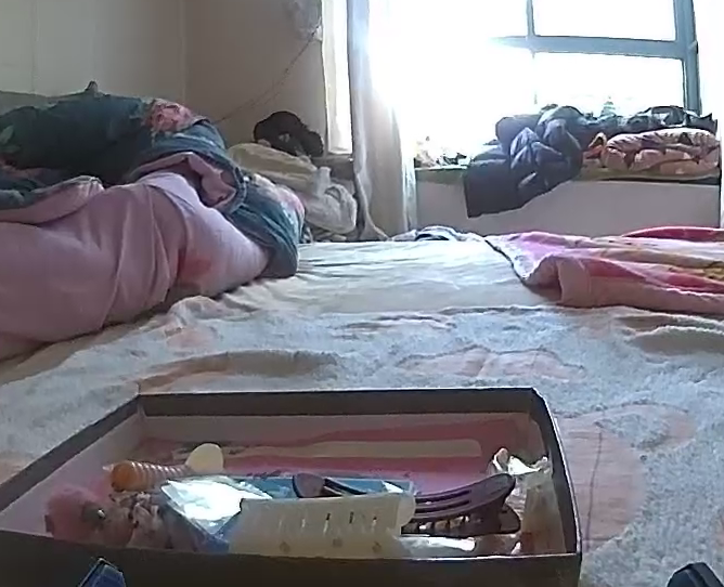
> I need to know which of pixel [209, 311] and pixel [160, 0] is farther from the camera.
Pixel [160, 0]
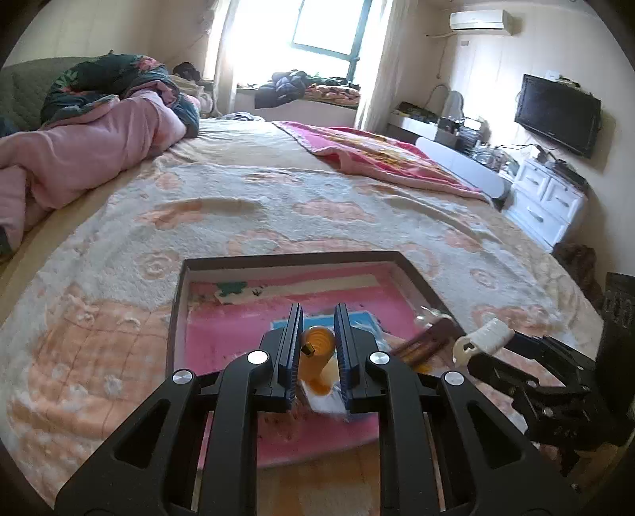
> I need to know which of pixel [226, 262] and pixel [347, 331] is farther from the camera.
Pixel [226, 262]
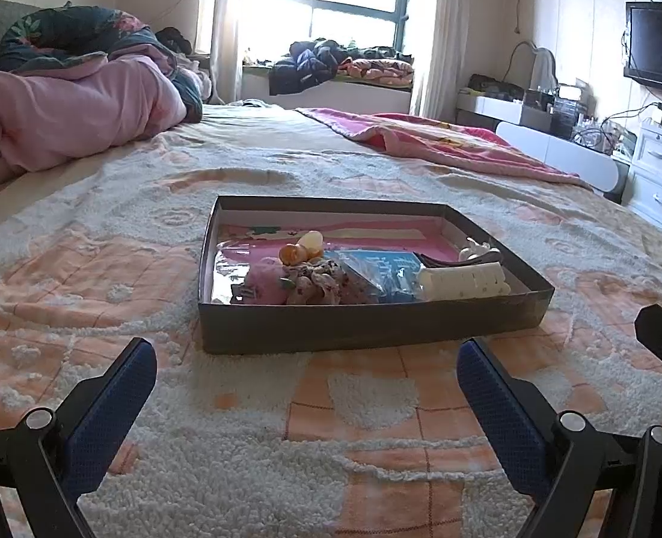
> I need to know which of pixel [163, 332] and pixel [558, 158] is farther from the camera.
Pixel [558, 158]
